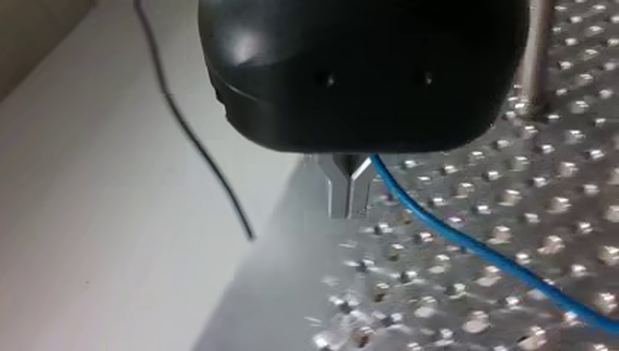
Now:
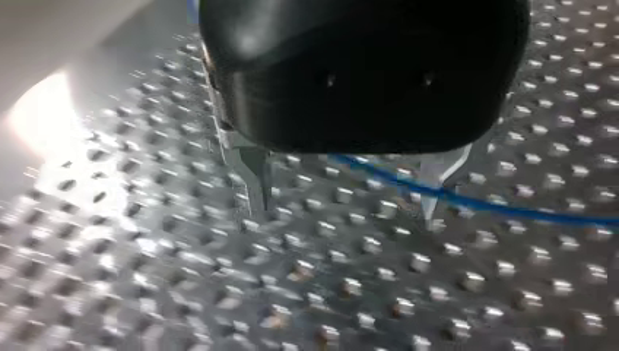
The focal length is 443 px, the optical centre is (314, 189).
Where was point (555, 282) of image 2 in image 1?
out of view
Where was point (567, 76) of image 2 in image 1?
out of view
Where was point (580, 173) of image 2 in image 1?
out of view
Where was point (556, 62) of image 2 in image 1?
out of view
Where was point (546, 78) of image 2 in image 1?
out of view
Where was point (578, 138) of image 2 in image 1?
out of view
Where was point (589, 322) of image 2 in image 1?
out of view
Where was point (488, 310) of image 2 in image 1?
out of view
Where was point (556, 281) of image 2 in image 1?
out of view
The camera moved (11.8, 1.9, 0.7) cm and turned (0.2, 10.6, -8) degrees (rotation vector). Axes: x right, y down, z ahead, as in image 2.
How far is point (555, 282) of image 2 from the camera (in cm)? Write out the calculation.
In image 1: out of view, so can't triangulate
Depth by eye: about 16.3 cm
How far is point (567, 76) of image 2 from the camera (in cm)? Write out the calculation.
In image 1: out of view, so can't triangulate
Depth by eye: about 23.3 cm
